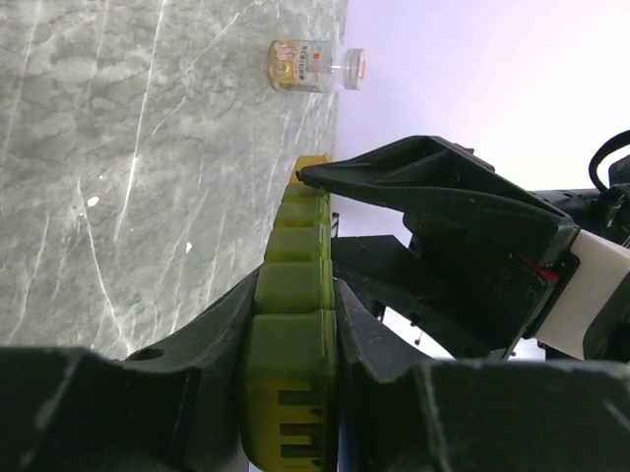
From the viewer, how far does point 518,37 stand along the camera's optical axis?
1.937 ft

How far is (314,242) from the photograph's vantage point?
0.140 metres

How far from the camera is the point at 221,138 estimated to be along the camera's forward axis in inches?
13.57

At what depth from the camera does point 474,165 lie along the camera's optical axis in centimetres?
18.6

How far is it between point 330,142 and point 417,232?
0.452m

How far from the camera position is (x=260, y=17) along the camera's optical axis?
1.207ft

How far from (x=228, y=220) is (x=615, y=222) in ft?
0.998

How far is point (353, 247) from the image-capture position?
232 millimetres

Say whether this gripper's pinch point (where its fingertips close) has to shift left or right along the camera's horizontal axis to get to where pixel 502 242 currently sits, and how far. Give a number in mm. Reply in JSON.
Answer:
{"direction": "right", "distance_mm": 86}

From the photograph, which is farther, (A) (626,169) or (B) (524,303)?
(A) (626,169)

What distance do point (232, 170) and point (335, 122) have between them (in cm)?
33.8

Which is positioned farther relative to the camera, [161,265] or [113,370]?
[161,265]

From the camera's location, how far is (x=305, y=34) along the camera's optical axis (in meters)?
0.476

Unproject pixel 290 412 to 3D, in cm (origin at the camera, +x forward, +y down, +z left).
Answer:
(9.0, 4.1, 0.5)

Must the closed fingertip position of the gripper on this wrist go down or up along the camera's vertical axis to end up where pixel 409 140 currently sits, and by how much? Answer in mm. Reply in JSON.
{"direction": "up", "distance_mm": 73}

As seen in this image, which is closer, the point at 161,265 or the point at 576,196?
the point at 576,196

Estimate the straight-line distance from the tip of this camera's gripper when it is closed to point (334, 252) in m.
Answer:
0.076

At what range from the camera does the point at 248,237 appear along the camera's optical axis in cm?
43.2

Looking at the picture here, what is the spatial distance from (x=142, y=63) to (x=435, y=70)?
53.4 centimetres

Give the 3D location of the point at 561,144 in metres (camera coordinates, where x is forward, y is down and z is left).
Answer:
(0.617, -0.153, -0.401)

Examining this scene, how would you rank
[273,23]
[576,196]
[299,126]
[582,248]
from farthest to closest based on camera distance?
[299,126] > [273,23] > [576,196] > [582,248]

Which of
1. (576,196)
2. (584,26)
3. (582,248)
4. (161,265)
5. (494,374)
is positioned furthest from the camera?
(584,26)

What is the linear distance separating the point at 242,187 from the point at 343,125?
381 millimetres

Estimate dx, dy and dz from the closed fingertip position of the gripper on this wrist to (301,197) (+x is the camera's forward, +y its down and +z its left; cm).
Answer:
(3.4, -3.7, 0.0)

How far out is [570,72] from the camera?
583mm

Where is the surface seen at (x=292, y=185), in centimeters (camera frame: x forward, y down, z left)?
(19.9, -2.7, 1.1)

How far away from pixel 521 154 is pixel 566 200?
1.608ft
